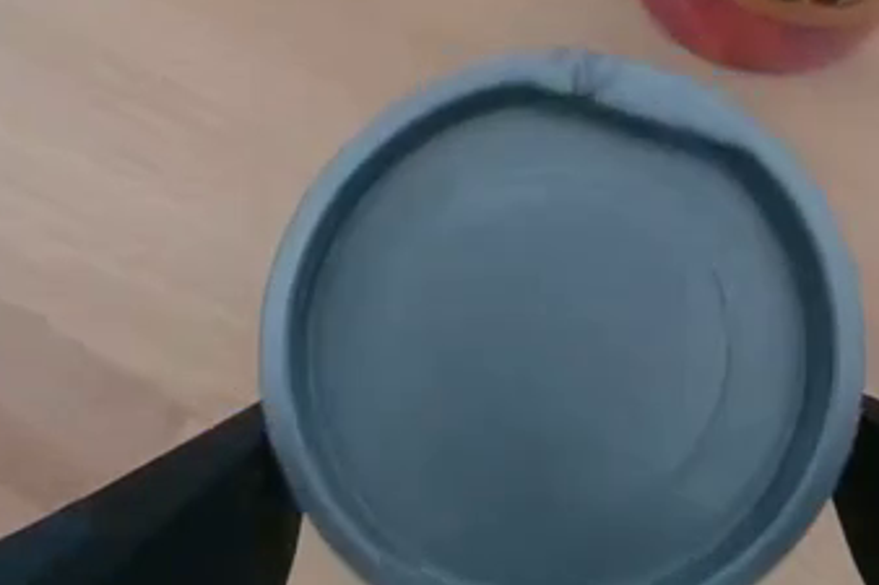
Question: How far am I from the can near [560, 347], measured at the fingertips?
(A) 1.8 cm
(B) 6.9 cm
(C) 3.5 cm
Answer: A

